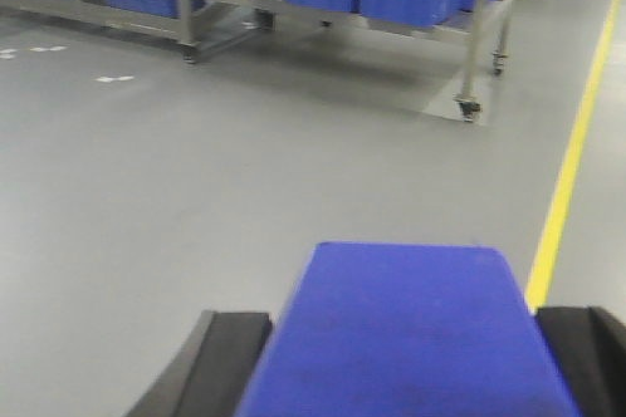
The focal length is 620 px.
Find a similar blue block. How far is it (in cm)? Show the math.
Pixel: (406, 384)
Endpoints: (254, 373), (558, 373)
Size in pixels = 558 - 254 = 304 px
Actual size ≈ 4.1 cm
Depth = focal length × actual size / size in pixels = 620 × 4.1 / 304 = 8.4 cm
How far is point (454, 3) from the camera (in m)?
2.636
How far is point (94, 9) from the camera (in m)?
3.161
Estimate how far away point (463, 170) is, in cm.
223.8
